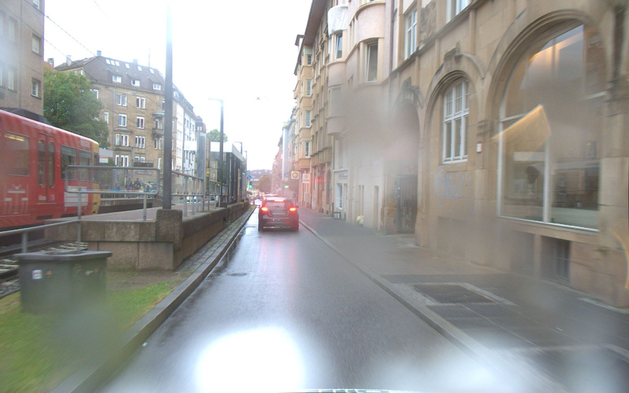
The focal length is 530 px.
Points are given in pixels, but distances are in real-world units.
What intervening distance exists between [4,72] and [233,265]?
1321 inches

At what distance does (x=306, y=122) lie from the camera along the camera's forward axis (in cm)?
5828

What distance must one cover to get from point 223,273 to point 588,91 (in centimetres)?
758

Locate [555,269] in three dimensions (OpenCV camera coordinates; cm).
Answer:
(391, 119, 877)

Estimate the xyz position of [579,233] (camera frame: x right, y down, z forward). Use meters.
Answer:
(4.07, 0.59, 8.30)

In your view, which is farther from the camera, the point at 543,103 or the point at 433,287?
the point at 543,103

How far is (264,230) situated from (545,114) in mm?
14499

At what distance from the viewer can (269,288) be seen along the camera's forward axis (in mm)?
9114

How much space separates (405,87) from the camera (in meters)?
18.0

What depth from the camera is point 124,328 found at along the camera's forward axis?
5.91 m

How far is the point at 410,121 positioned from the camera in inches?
790

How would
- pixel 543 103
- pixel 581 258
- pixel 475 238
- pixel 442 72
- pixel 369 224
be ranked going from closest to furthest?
1. pixel 581 258
2. pixel 543 103
3. pixel 475 238
4. pixel 442 72
5. pixel 369 224

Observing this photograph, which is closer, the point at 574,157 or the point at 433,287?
the point at 433,287

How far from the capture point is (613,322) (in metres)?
6.22

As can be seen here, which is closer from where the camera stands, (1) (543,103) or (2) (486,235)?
(1) (543,103)

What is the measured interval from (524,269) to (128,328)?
746cm

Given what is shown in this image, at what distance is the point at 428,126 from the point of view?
15.5 metres

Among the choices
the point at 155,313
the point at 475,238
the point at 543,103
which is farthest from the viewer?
the point at 475,238

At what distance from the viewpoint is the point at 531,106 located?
10.9m

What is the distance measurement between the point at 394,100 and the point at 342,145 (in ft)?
47.4

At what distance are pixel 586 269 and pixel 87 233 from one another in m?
8.18

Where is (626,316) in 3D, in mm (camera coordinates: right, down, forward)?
(3760, 1437, 6490)

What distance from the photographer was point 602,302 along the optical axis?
7.22 metres
